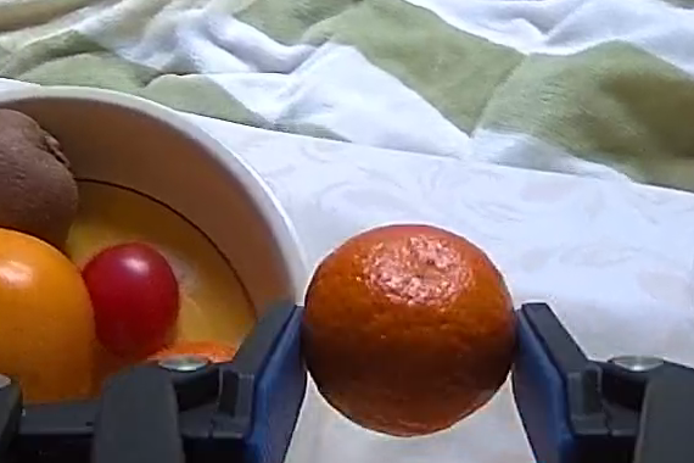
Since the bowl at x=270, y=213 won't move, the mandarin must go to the left in the image to meet it.
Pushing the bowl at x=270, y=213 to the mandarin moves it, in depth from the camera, closer
